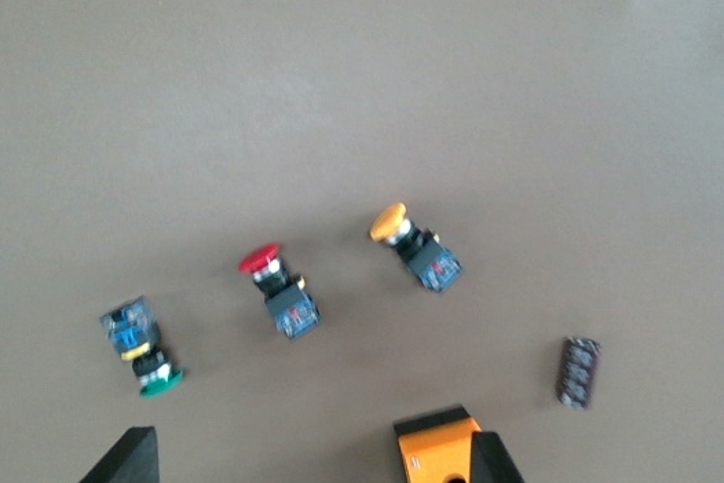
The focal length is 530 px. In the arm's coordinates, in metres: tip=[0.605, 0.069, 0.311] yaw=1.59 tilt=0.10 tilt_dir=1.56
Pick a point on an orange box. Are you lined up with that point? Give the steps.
Orange box: at (434, 472)
Going straight down, the gripper lands at: (303, 279)
Gap right in the picture ≈ 0.106 m
Gap up in the picture ≈ -0.164 m
Picture right, in the arm's axes = (cos(yaw), sin(yaw)) = (cos(1.59), sin(1.59)) = (-0.019, 1.000)
Picture up, in the arm's axes = (-sin(yaw), cos(yaw)) = (-1.000, -0.019)
Move = gap right × picture right + gap up × picture up = 0.106 × (-0.019, 1.000) + (-0.164) × (-1.000, -0.019) = (0.162, 0.109) m
Target = tip + move = (0.605, 0.069) + (0.162, 0.109) = (0.767, 0.178) m
Distance to move = √(0.162² + 0.109²) = 0.195 m
Lined up (within 0.02 m)? 0.195 ≥ 0.02, so no
